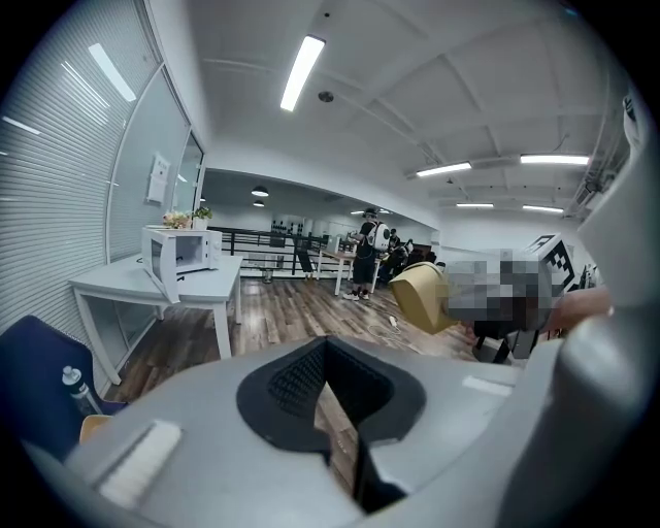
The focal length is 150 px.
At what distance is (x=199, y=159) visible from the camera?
1959 millimetres

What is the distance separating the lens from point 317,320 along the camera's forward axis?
190.9 cm

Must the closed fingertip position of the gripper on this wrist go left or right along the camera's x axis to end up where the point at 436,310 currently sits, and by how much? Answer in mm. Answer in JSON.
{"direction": "right", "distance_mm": 152}

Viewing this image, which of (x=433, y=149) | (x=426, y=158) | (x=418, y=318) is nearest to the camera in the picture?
(x=418, y=318)

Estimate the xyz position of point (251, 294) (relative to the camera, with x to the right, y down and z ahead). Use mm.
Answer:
(-1227, 549, 2333)

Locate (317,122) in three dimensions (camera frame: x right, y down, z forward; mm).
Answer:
(-225, -3084, 2782)

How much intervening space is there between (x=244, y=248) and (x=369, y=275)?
3.025 metres

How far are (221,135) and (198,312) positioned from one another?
3.129 meters

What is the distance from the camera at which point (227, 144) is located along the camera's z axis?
2243 millimetres

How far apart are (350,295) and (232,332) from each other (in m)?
1.989

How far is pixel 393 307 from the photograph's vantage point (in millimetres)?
2578

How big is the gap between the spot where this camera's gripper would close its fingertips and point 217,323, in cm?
74.4

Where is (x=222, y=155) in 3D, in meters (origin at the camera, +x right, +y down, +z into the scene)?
(-1.964, -1.975, 2.251)

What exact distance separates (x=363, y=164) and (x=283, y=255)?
121.91 inches

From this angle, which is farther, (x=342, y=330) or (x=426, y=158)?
(x=426, y=158)

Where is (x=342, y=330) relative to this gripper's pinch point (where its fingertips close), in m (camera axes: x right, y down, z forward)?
(0.178, 0.782, 1.642)

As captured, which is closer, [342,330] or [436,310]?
[436,310]

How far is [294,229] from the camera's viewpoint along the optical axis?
472.2 cm

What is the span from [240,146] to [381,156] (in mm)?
3491

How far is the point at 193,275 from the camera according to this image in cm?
72.3

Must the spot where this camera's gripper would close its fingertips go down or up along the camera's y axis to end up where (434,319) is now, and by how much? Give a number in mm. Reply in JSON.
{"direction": "down", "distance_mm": 34}

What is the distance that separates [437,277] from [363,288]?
2.773 metres

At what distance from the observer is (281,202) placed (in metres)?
4.428

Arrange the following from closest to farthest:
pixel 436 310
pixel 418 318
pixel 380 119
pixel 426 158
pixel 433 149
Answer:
1. pixel 436 310
2. pixel 418 318
3. pixel 380 119
4. pixel 433 149
5. pixel 426 158

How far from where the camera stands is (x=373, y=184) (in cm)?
377.7

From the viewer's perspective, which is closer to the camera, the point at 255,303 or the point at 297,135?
the point at 255,303

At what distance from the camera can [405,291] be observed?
240 mm
